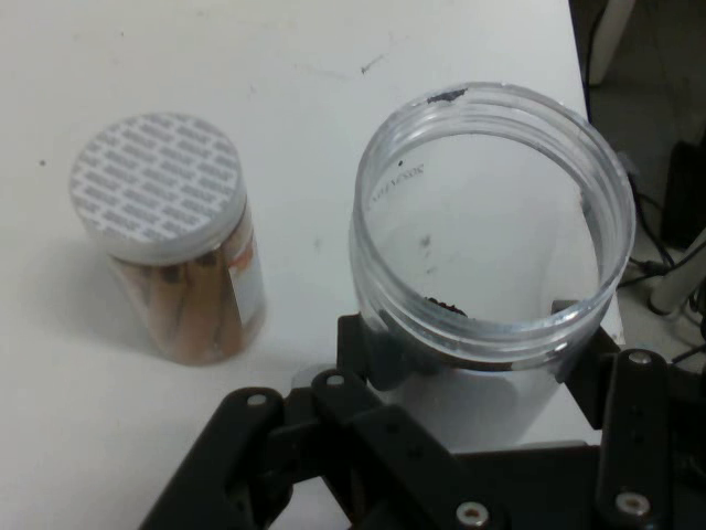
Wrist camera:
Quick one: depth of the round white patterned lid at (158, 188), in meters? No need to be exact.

0.25m

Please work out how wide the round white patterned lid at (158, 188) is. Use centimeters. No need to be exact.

6cm

